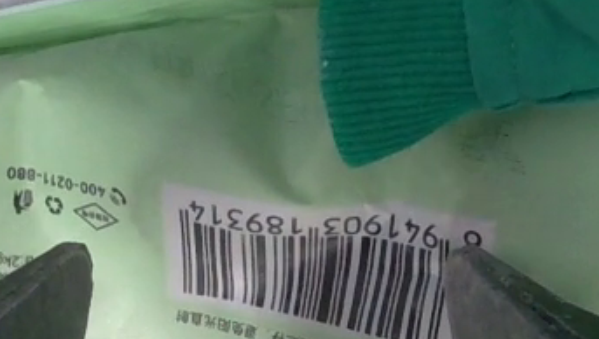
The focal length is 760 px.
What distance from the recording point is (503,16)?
0.122m

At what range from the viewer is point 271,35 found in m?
0.166

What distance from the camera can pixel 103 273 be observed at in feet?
0.556

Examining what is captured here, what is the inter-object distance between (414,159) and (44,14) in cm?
11.1

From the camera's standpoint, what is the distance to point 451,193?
0.145 meters

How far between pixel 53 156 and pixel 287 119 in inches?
2.17

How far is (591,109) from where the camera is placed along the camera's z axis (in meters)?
0.137

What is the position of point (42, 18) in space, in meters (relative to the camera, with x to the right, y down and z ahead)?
(-0.068, -0.040, 0.198)

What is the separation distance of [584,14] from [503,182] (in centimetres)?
3.7

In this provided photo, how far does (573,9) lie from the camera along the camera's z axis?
0.384ft

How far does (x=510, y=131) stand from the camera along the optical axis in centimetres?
14.2

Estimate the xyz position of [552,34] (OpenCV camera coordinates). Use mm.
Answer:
(40, -21, 120)

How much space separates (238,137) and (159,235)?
2.8 centimetres

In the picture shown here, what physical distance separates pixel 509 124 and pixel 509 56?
2.1 centimetres

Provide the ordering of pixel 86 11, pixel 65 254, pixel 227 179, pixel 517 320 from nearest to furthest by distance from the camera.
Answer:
pixel 517 320, pixel 65 254, pixel 227 179, pixel 86 11

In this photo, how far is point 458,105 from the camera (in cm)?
13.3

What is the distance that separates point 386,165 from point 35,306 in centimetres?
7.0

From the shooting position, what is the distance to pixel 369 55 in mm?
138

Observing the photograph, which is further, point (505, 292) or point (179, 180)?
point (179, 180)

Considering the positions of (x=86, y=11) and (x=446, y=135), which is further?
(x=86, y=11)

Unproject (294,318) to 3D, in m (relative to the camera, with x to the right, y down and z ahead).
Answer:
(-0.001, 0.031, 0.158)

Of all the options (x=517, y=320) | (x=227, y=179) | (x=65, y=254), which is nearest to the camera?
(x=517, y=320)

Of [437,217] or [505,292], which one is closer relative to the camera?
[505,292]
